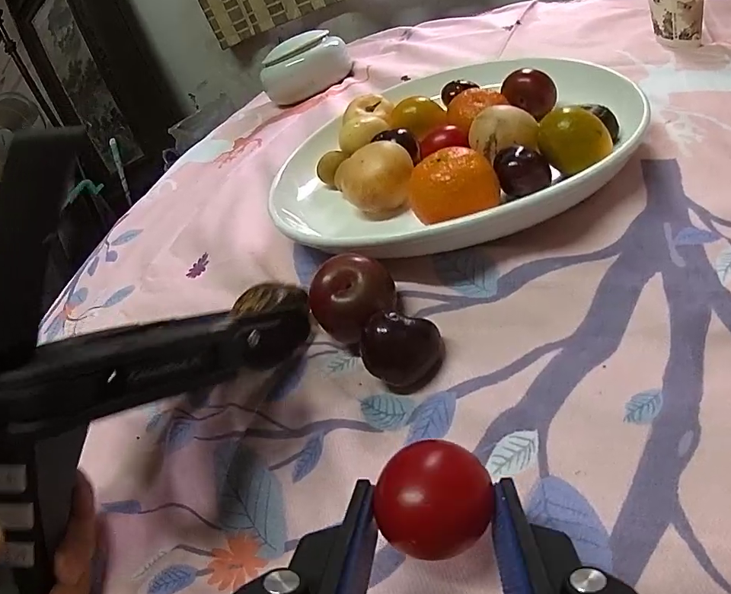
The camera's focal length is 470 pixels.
### What's the distance from my viewpoint to the point at [558, 86]?
[A] 12.4 in
[B] 7.4 in
[A] 12.4 in

### So is the point at [572, 190] further from the camera than 5 in, would you say?
[A] Yes
[B] No
[A] Yes

### What's the as-the-crow-flies distance from the point at [581, 138] to the point at [655, 276]?
[A] 1.6 in
[B] 3.4 in
[B] 3.4 in

### Between the point at [457, 4] and the point at [516, 113], which is at greater depth?
[A] the point at [516, 113]
[B] the point at [457, 4]
[B] the point at [457, 4]

